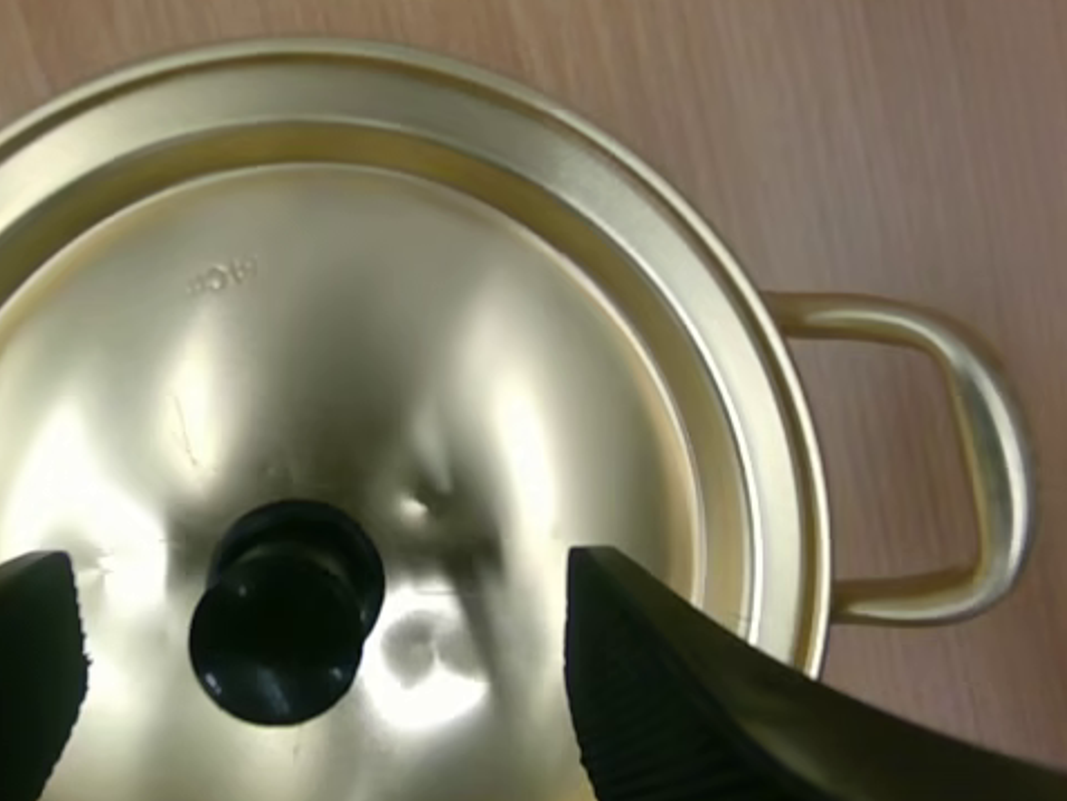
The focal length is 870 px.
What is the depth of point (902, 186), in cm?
21.3
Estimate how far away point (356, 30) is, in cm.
20.8
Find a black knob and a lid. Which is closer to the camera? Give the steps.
Black knob: pixel (282, 618), depth ≈ 11.5 cm
Lid: pixel (347, 280), depth ≈ 14.8 cm
Compare the depths: 11.5 < 14.8
Answer: black knob
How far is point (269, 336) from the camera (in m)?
0.149
